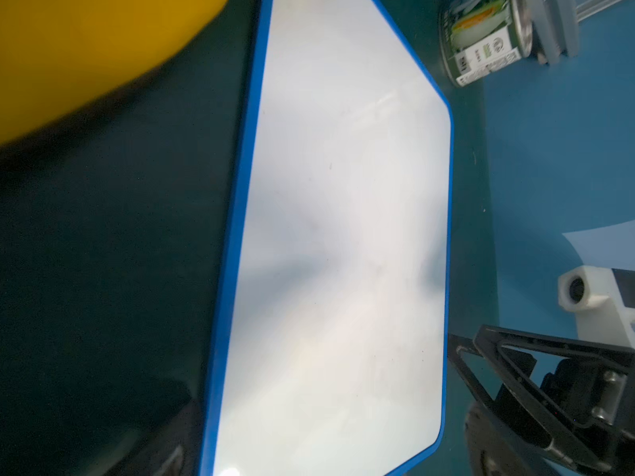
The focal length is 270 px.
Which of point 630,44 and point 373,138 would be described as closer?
point 373,138

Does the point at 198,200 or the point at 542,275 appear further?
the point at 542,275

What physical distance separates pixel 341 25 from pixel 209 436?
0.20 m

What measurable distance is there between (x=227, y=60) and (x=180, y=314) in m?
0.09

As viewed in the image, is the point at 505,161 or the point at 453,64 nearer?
the point at 453,64

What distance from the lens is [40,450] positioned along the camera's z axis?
7.2 cm

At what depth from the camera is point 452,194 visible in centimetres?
25.7

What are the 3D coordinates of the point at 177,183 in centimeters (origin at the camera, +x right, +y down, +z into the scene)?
(-4.9, -1.8, 9.7)

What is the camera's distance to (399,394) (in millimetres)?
175

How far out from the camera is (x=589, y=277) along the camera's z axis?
0.18m

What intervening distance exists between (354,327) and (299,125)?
0.342 ft

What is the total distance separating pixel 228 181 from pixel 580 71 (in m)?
0.46

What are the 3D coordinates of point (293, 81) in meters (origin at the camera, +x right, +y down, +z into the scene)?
(-0.011, -0.068, 0.129)

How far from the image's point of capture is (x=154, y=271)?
9.1 centimetres

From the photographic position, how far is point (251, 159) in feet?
0.37

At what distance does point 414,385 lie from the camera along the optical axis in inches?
7.40

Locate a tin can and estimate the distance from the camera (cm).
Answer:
(487, 40), 23.6 cm

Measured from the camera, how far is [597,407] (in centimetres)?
12.9
